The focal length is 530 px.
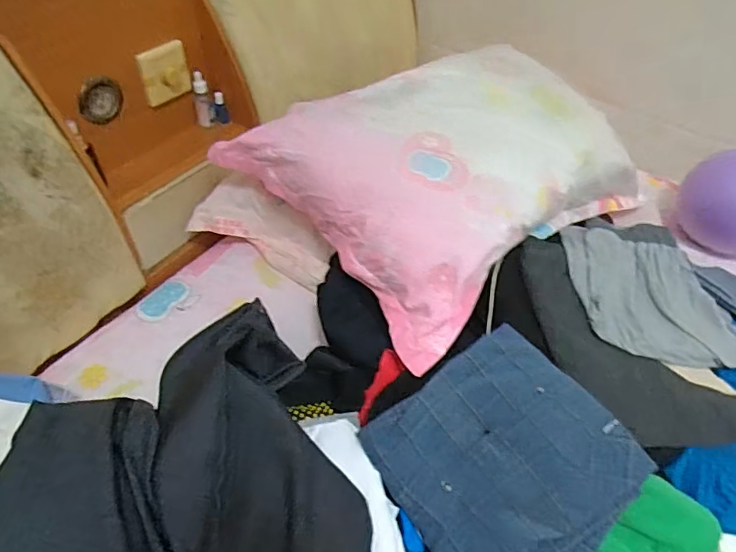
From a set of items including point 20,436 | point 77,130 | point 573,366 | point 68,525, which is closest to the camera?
point 68,525

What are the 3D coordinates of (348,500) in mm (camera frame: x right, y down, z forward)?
(-20, 240, 569)

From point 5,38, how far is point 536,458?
2.759 ft

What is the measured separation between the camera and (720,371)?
0.69 metres

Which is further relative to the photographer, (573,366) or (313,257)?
(313,257)

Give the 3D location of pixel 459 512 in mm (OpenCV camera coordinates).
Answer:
(104, 267, 594)

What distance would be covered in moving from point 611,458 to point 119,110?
88.1 centimetres

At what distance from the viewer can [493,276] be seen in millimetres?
729

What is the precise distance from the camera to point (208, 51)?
995mm

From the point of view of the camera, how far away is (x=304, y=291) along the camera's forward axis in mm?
897

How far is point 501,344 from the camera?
65.5 cm

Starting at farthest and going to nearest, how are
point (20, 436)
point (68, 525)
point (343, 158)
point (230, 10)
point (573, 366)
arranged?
point (230, 10) → point (343, 158) → point (573, 366) → point (20, 436) → point (68, 525)

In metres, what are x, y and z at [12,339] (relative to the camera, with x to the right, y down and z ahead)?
(-0.481, 0.086, 0.750)

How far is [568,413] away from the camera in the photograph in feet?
1.93

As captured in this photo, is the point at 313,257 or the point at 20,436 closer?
the point at 20,436

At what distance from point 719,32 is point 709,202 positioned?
45.5cm

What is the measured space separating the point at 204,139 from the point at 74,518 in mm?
722

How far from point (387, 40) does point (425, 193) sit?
0.78 metres

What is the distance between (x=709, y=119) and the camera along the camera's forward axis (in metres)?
1.25

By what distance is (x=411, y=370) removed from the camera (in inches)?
26.19

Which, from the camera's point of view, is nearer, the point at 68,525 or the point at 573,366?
the point at 68,525

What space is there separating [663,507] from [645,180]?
33.48 inches

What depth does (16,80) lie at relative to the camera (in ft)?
2.33
